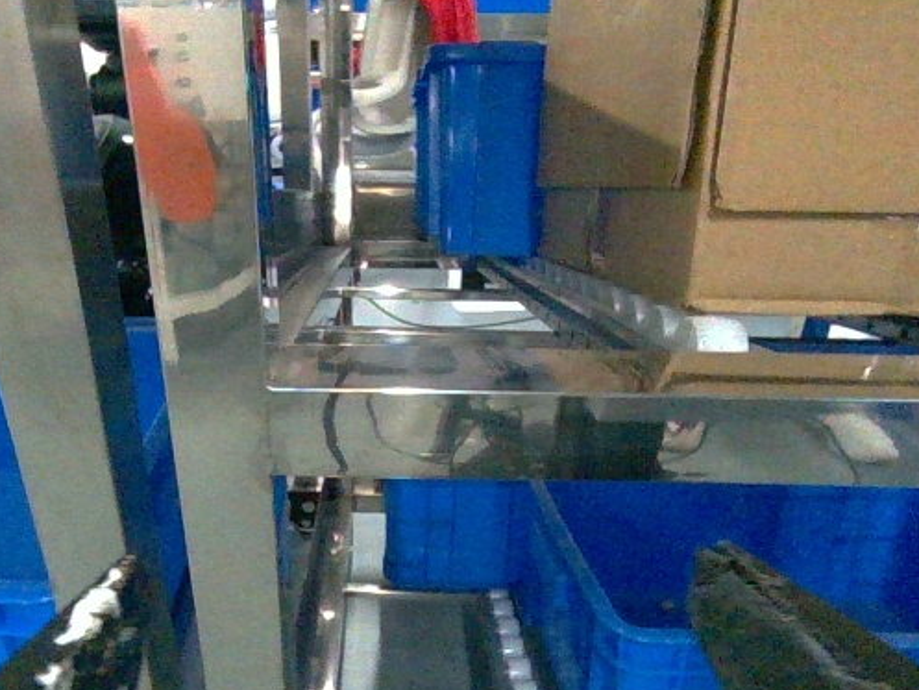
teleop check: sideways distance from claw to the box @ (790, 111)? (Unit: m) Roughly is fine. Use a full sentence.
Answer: The horizontal offset in the image from the tool tip to the box @ (790, 111) is 0.17 metres right.
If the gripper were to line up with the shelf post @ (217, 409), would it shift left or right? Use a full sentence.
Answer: Compared with the jaws, the shelf post @ (217, 409) is off to the left.
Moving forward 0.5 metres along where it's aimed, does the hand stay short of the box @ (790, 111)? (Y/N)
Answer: N
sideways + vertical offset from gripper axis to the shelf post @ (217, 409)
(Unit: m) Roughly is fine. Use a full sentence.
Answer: The alignment correction needed for the shelf post @ (217, 409) in the tool frame is 0.06 metres left and 0.07 metres down.
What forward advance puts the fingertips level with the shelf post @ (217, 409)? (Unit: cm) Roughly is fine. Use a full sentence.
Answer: The forward offset of the shelf post @ (217, 409) from the gripper's fingertips along the gripper's axis is 15 centimetres.
